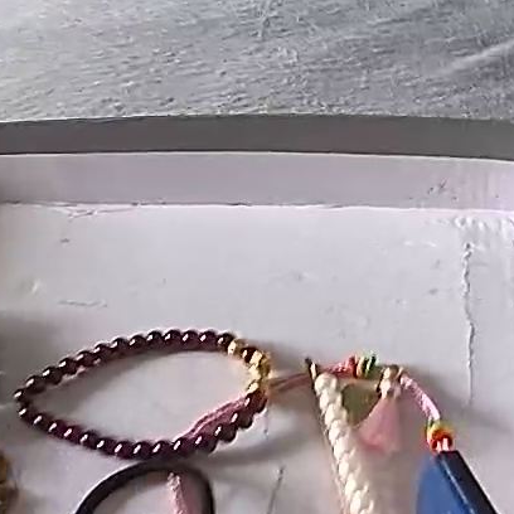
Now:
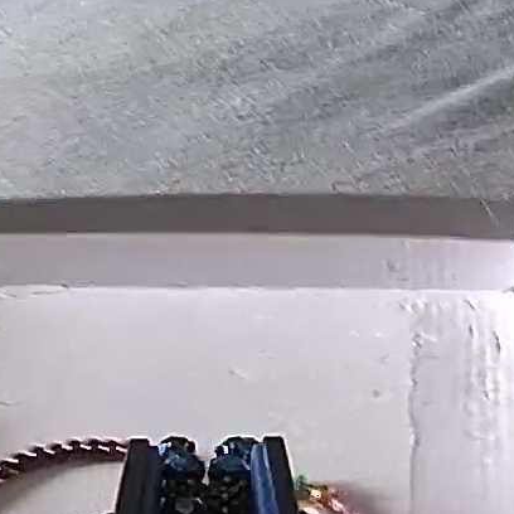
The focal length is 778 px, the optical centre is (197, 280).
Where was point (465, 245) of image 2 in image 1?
[508, 167]
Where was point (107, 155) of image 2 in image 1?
[162, 97]
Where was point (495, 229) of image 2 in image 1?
out of view
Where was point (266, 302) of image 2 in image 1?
[326, 218]
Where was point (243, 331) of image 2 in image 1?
[307, 242]
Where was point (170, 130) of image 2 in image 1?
[221, 76]
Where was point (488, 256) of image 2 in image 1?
out of view
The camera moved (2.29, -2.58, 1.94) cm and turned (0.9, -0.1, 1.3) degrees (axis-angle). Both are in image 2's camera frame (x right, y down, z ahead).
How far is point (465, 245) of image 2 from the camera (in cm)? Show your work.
In image 1: (508, 167)
Lens distortion: too large to triangulate
Depth by eye: about 22.5 cm
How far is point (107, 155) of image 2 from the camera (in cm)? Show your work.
In image 1: (162, 97)
Lens distortion: small
Without the rotation = (162, 97) rotated by (-0.9, 0.1, -1.3) degrees = (159, 111)
Disparity in x = 159 - 107 = 52 px
Pixels from centre = 159 - 197 = -38 px
Depth = (focal length * move right - pixels from centre * move ahead) / disparity = (778 * 2.29 - (-38) * 1.94) / 52 = (1781.62 - (-73.72)) / 52 = 1855.34 / 52 = 35.7 cm
